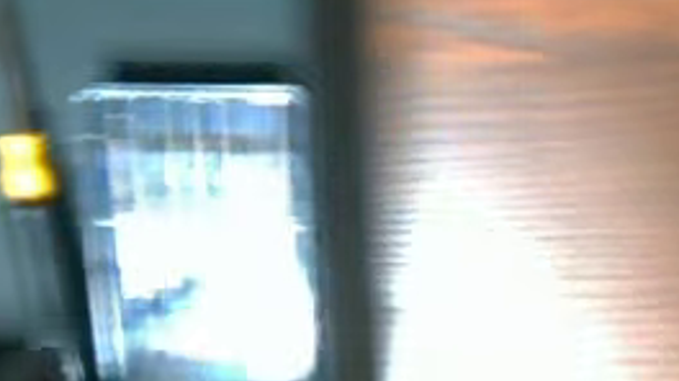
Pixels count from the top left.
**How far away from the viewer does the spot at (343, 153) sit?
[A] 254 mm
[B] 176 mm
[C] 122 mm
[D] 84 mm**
[A]

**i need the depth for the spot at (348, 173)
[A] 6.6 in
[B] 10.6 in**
[B]

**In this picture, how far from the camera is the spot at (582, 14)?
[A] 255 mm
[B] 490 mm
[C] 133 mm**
[A]

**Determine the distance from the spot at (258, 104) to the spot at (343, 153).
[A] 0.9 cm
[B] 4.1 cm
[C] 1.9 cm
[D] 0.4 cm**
[B]

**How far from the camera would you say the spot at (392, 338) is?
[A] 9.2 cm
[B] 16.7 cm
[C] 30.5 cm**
[C]

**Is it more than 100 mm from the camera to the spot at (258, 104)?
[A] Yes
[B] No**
[A]

